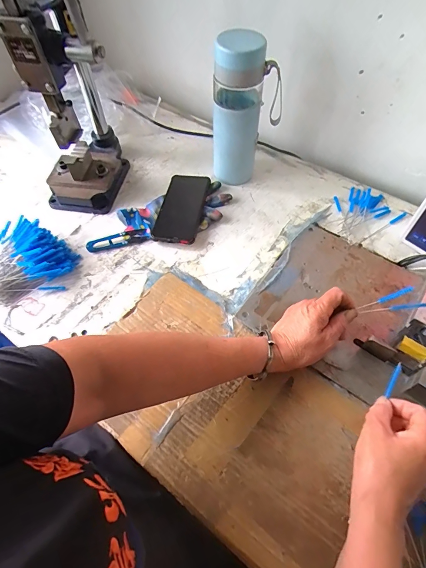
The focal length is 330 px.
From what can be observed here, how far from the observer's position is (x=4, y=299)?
49.5cm

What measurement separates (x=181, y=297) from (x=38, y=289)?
0.220 m

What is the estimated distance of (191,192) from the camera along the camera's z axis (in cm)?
60.6

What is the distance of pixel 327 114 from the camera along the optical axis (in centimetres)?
62.8

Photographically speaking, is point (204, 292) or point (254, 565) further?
point (204, 292)

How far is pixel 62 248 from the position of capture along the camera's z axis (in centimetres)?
53.1

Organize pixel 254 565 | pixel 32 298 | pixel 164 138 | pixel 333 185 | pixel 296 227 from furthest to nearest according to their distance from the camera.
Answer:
1. pixel 164 138
2. pixel 333 185
3. pixel 296 227
4. pixel 32 298
5. pixel 254 565

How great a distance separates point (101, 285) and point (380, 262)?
17.41 inches

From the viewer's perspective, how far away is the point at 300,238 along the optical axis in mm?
550

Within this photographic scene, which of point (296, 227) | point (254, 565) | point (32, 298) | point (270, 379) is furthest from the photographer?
point (296, 227)

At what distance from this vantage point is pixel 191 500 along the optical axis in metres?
0.365

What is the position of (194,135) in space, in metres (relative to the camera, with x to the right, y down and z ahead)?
(-0.039, -0.325, 0.722)

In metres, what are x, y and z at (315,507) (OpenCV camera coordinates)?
(0.111, 0.242, 0.357)

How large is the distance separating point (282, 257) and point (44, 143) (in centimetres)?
53.0

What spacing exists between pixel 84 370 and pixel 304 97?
62.3cm

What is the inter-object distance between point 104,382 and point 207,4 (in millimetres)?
853

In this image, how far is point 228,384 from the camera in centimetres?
42.8

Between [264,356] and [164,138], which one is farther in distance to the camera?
[164,138]

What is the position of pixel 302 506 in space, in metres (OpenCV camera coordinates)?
(0.097, 0.241, 0.358)

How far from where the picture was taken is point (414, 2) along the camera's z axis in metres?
0.459

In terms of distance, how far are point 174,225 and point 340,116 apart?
1.230ft

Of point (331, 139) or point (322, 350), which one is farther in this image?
point (331, 139)

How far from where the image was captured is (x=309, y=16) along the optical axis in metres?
0.538
